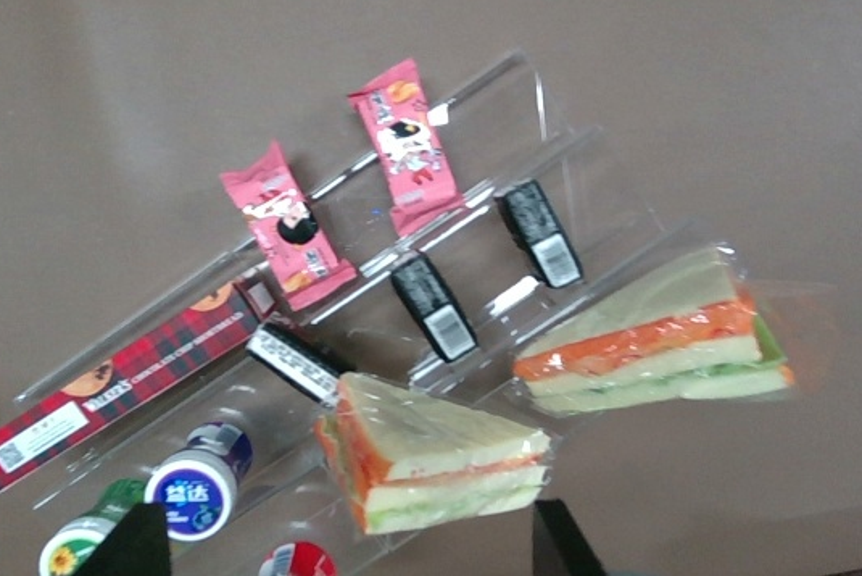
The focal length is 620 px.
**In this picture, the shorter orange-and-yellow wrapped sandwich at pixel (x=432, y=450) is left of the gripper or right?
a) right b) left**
a)

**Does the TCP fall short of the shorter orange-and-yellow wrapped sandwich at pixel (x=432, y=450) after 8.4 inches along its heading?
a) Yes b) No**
b)

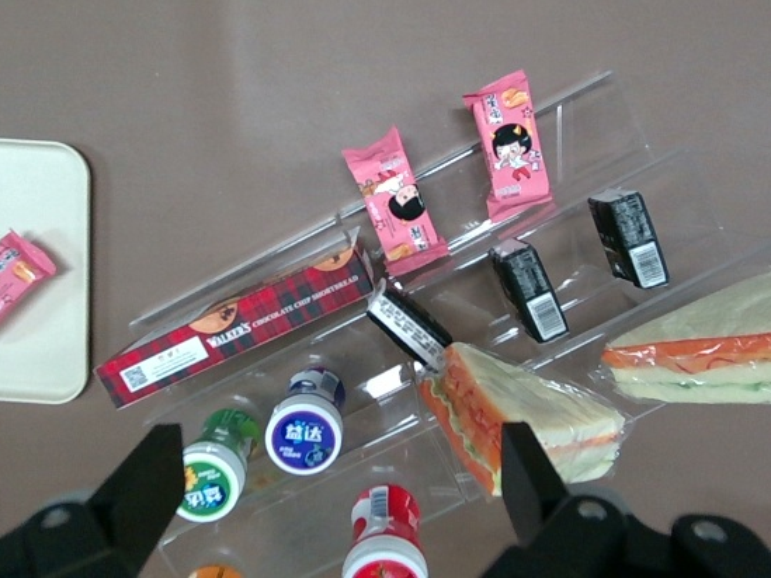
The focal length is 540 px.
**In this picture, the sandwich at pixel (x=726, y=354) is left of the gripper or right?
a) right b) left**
a)

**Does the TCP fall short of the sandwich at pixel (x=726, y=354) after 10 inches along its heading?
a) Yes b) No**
b)

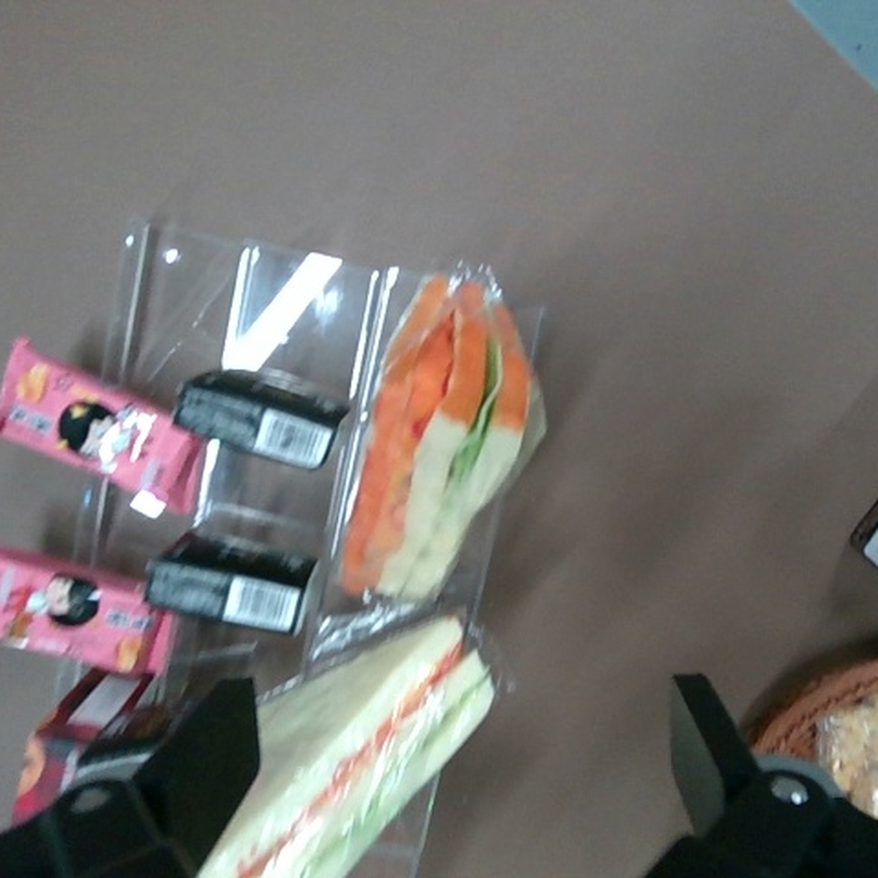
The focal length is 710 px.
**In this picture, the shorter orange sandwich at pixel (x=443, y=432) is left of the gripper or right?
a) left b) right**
a)

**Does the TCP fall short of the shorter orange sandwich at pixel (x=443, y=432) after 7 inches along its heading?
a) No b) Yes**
a)

